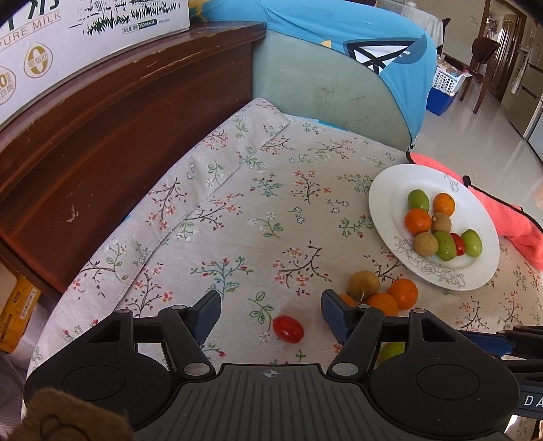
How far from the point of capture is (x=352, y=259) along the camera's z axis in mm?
254

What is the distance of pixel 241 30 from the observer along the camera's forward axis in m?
0.277

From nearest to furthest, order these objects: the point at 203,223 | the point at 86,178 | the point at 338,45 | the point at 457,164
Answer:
the point at 86,178, the point at 203,223, the point at 338,45, the point at 457,164

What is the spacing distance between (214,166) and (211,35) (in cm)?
17.4

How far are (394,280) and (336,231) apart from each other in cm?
8.5

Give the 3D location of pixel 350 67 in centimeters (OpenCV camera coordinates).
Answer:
(13.0, -27.9, 34.3)

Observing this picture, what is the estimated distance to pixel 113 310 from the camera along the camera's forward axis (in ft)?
0.682

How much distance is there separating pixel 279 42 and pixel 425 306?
1.497 ft

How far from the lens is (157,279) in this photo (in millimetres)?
235

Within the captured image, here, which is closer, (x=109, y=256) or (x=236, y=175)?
(x=109, y=256)

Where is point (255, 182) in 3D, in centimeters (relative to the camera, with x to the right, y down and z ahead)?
(-2.2, -6.7, 32.3)

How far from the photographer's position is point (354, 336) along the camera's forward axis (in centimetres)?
8.0

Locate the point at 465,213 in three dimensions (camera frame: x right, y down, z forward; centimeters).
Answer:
(28.4, -3.1, 29.5)

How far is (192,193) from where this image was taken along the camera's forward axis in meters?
0.286

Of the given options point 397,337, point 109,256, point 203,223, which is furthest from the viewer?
point 203,223

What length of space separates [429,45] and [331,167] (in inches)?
10.93

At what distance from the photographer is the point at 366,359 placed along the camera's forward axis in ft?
0.208

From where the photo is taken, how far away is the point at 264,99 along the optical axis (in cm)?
41.8

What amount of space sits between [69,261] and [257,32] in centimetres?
41.9

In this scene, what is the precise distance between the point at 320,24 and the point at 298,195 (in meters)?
0.296

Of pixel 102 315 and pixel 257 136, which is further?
pixel 257 136

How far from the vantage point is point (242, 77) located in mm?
375

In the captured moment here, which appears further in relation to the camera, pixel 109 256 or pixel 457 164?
pixel 457 164
